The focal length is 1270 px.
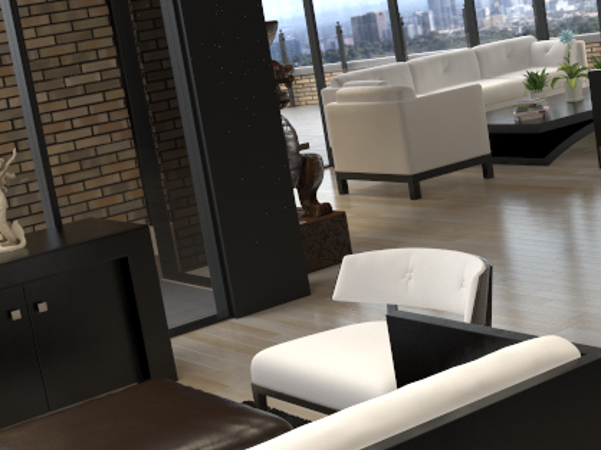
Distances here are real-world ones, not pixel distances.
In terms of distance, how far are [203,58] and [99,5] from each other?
1.94ft

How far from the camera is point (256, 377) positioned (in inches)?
178

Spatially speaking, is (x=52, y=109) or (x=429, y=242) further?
(x=429, y=242)

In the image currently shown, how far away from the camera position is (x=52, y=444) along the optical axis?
3732mm

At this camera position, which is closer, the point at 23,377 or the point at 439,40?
the point at 23,377

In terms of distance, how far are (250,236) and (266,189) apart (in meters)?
0.27

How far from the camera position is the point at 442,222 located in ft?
27.9

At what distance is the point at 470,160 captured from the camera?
9766 mm

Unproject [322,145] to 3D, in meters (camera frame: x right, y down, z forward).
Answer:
(0.21, -0.75, 12.00)

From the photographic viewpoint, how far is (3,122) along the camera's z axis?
6.16 meters

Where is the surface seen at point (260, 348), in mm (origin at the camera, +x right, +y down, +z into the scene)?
(-189, 600, 6167)

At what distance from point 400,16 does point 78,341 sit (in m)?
7.47

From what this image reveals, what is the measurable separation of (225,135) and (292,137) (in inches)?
39.4

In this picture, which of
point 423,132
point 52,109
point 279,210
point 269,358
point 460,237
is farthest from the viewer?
point 423,132

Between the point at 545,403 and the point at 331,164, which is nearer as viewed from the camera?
the point at 545,403

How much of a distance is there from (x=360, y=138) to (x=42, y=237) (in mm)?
4403

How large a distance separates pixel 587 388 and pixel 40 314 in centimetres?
328

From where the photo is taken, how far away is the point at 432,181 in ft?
33.4

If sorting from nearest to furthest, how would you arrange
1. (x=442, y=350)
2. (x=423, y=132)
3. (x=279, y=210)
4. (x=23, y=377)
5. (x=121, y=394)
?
(x=442, y=350)
(x=121, y=394)
(x=23, y=377)
(x=279, y=210)
(x=423, y=132)

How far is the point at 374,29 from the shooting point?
12.2 metres

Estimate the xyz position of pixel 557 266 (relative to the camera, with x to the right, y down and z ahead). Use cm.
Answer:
(138, 22, 678)

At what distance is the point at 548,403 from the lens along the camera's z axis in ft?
8.98

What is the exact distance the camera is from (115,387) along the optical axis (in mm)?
5785
